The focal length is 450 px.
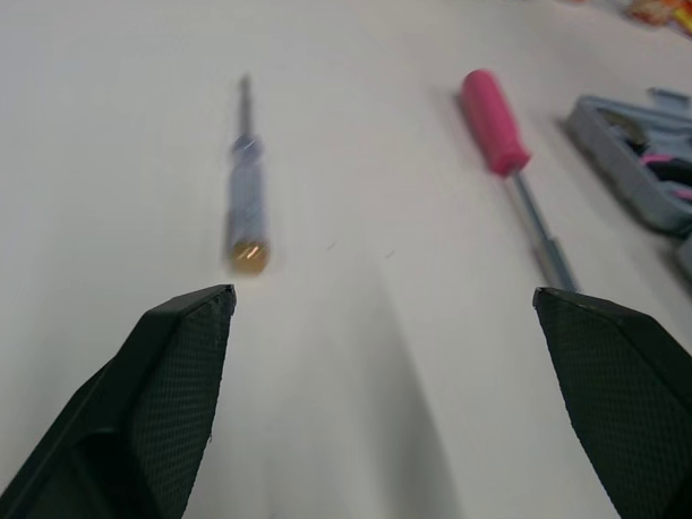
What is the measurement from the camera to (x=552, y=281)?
0.186 m

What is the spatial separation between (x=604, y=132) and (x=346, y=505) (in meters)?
0.269

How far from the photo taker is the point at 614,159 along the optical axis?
264 mm

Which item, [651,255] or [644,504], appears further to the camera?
[651,255]

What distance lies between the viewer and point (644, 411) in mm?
65

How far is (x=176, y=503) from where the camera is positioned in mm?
70

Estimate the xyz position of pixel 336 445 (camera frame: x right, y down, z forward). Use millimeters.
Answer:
(-2, 49, 116)

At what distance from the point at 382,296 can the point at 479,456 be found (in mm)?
57

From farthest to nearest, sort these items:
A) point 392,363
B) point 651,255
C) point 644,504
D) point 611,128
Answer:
point 611,128, point 651,255, point 392,363, point 644,504

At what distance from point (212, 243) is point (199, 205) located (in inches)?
0.68

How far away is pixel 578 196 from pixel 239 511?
22.2 cm

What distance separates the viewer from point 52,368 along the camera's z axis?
0.107m

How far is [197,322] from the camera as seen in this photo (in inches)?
3.13

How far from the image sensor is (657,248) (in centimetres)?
22.5

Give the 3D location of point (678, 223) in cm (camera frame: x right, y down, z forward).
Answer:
(17.7, -1.9, 23.4)

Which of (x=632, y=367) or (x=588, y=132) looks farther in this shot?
(x=588, y=132)

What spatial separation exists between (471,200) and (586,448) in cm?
14.0

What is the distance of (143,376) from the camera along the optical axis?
63 millimetres

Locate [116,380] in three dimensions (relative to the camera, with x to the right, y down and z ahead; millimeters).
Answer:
(-32, 17, 62)

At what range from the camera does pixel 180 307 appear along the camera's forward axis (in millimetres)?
78

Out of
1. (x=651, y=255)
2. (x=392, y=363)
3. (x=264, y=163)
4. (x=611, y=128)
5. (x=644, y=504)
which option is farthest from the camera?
(x=611, y=128)

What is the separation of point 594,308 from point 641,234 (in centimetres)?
18.4

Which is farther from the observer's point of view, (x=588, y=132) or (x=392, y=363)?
(x=588, y=132)
